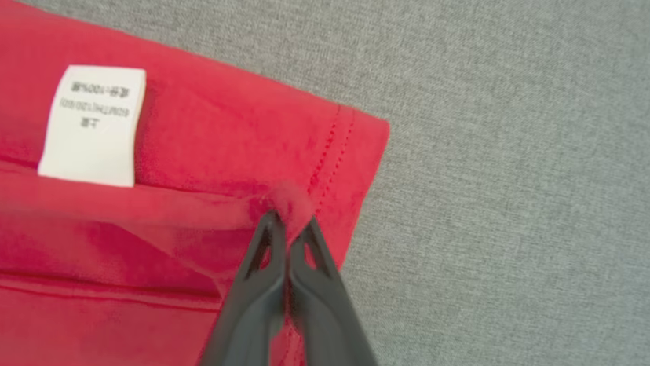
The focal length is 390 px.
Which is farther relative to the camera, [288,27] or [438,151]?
[438,151]

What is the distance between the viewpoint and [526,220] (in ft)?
0.612

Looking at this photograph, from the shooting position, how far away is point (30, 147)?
10.9 centimetres

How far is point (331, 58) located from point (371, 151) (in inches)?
1.59

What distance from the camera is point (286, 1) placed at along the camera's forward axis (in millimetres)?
148

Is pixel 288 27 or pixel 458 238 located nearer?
pixel 288 27

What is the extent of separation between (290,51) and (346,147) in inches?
1.71

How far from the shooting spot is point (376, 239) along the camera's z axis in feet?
0.546

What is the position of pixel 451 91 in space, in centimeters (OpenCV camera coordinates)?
(5.3, -3.8, 17.1)

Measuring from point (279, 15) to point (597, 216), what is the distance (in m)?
0.174

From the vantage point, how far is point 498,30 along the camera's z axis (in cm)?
17.6

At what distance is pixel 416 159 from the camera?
0.168 metres

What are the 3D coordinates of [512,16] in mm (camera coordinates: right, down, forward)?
(80, -72, 178)

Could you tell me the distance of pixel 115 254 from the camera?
0.133 metres

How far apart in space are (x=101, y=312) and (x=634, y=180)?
0.810 feet

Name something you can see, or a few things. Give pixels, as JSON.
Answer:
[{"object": "white label", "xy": [93, 122]}]

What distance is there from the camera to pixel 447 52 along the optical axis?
0.556 ft
